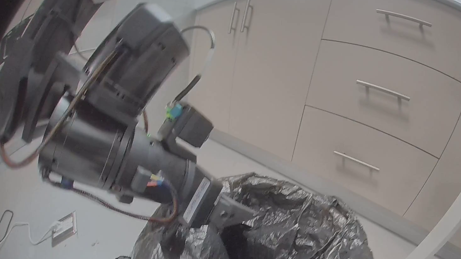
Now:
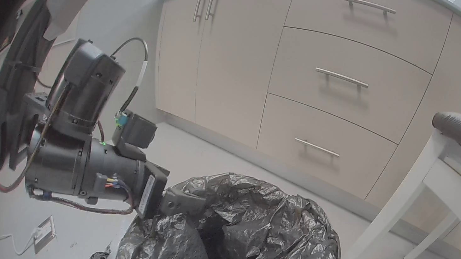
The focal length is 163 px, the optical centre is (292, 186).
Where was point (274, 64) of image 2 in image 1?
[313, 76]
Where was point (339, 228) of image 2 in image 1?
[376, 246]
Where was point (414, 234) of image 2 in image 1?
[452, 254]
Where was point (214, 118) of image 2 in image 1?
[248, 130]
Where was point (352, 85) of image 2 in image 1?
[393, 97]
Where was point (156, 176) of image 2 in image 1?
[212, 180]
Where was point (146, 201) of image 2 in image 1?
[195, 208]
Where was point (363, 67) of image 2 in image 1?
[403, 80]
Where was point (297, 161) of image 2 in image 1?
[334, 175]
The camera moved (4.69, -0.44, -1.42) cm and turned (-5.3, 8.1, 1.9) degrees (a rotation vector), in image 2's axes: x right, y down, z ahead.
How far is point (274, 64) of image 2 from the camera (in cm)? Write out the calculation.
Same point in image 1: (313, 76)
Lens distortion: too large to triangulate
Depth by eye ~ 44.3 cm
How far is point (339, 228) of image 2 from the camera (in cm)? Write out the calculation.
Same point in image 1: (376, 246)
Lens distortion: too large to triangulate
Depth by eye ~ 57.1 cm
